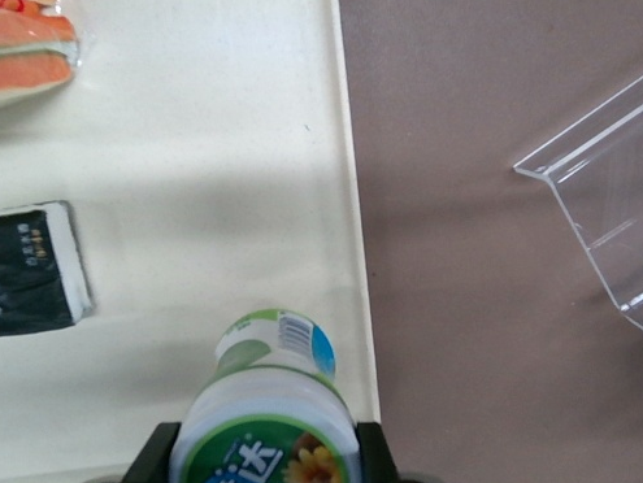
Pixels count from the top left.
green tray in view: NO
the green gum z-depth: 0.129 meters
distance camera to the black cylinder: not visible
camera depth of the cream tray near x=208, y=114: 0.223 meters
